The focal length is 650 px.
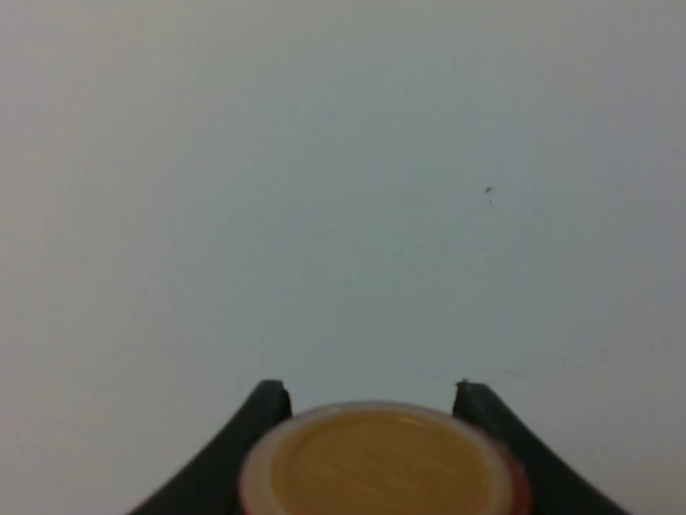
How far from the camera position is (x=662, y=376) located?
1.467 feet

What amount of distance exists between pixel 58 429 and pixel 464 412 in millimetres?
271

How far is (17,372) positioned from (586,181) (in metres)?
0.313

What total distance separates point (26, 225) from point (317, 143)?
0.437ft

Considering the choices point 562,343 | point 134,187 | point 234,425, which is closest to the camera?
point 234,425

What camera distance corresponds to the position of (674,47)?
368 mm

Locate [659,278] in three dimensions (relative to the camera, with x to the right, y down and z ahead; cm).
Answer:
(20.4, 1.4, 41.9)

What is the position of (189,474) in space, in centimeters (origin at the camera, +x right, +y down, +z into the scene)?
(-1.9, 2.7, 8.3)

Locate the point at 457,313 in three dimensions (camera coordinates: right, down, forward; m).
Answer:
(0.066, 0.032, 0.374)

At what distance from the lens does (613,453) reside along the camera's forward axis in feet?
1.488

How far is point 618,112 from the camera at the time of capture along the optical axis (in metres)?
0.370

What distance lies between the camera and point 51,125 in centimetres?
27.7

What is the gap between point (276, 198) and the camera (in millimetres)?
318

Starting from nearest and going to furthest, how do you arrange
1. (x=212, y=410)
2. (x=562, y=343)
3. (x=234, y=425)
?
(x=234, y=425), (x=212, y=410), (x=562, y=343)

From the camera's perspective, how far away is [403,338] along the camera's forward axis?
36.6 centimetres

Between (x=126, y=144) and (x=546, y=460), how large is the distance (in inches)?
9.72

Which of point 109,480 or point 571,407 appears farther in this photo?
point 571,407

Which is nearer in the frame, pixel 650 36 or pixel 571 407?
pixel 650 36

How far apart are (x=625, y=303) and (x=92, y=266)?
31.7 centimetres

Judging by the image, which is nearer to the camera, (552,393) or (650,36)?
(650,36)

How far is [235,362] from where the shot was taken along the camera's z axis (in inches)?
13.25

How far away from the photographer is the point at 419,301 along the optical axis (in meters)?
0.363

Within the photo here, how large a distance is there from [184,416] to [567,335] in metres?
0.234
